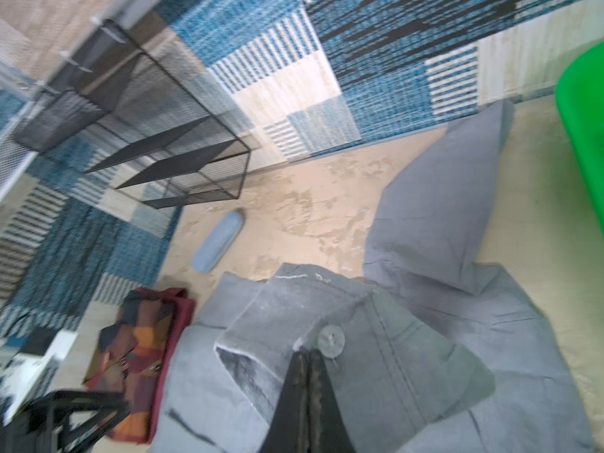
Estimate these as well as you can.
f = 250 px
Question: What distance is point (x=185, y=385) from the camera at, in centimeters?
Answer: The camera is 48.8 cm from point (x=185, y=385).

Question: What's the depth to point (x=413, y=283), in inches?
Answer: That's 14.5 in.

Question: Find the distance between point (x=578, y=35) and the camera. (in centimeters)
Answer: I'd say 32.9 cm.

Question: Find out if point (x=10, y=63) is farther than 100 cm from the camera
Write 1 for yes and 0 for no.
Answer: 0

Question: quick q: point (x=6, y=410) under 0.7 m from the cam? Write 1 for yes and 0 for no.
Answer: 1

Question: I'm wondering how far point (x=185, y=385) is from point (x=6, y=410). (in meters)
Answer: Just about 0.246 m.

